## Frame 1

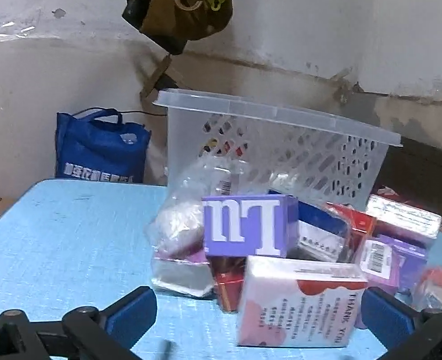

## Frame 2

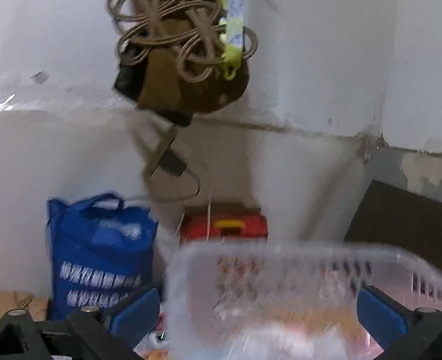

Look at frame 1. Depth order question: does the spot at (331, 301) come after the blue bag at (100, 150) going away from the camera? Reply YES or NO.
NO
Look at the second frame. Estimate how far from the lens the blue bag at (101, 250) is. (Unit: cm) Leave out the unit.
69.8
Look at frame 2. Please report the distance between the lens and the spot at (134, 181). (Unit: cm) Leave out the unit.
85.4
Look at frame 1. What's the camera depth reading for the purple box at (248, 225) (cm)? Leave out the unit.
20.3
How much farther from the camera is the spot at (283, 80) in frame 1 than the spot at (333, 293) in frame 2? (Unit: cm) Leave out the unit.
84.3
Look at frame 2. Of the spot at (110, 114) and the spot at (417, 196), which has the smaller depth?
spot at (110, 114)
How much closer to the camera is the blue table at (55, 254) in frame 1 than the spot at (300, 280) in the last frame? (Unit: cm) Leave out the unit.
11.1
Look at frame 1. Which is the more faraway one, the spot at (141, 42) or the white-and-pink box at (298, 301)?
spot at (141, 42)
